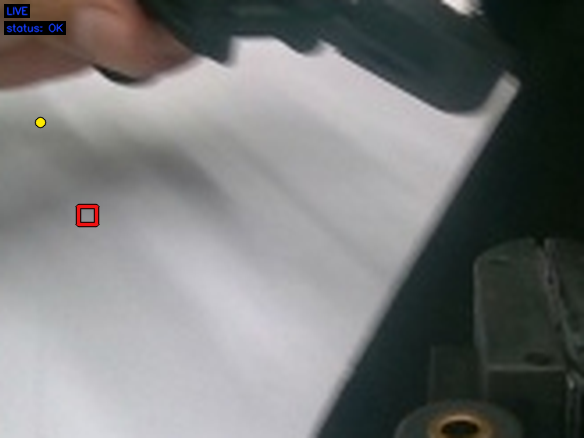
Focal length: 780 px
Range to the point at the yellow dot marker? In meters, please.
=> 0.334
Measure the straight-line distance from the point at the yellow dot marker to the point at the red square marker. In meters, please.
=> 0.066
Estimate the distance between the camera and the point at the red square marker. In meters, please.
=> 0.286
